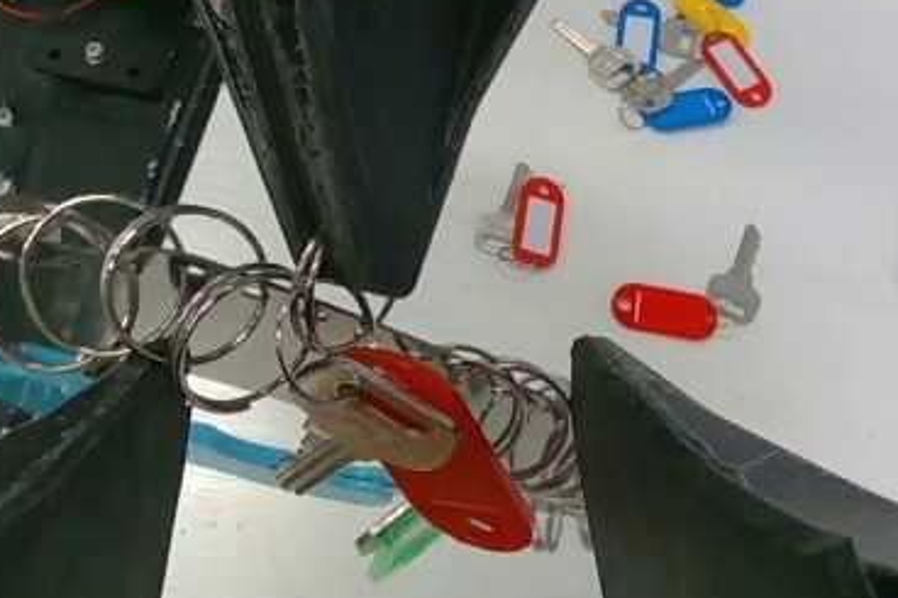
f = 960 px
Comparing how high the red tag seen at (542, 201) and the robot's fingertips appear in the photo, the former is higher.
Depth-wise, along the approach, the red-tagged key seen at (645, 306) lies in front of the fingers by 17 centimeters.
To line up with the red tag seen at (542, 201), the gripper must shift right.
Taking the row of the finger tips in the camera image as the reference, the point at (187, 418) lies below it.
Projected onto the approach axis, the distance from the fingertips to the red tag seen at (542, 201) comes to 22 centimeters.
